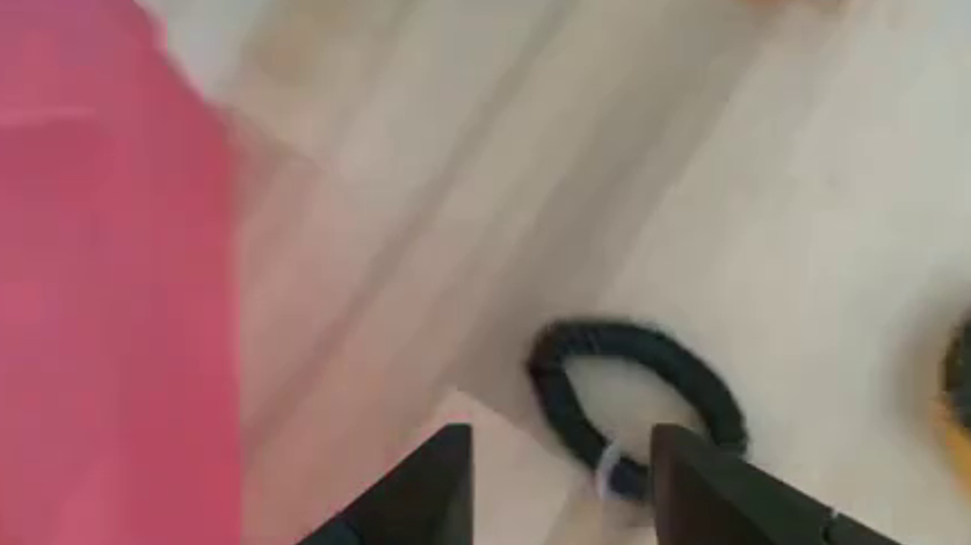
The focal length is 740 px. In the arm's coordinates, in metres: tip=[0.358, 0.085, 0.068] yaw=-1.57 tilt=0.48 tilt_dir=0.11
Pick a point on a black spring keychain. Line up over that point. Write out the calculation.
Black spring keychain: pixel (630, 399)
Where the gripper would land: (557, 447)
Offset right in the image ≈ 0.019 m
Offset up in the image ≈ 0.013 m
Image right, in the arm's axes = (cos(yaw), sin(yaw)) = (cos(-1.57), sin(-1.57)) = (0.001, -1.000)
Image up, in the arm's axes = (-sin(yaw), cos(yaw)) = (1.000, 0.001)
Move = offset right · image right + offset up · image up = 0.019 · (0.001, -1.000) + 0.013 · (1.000, 0.001) = (0.013, -0.019) m
New position = tip + move = (0.358, 0.085) + (0.013, -0.019) = (0.371, 0.066) m
Distance to move = √(0.013² + (-0.019)²) = 0.023 m
Lined up to begin with (within 0.02 m)? 0.023 ≥ 0.02, so no
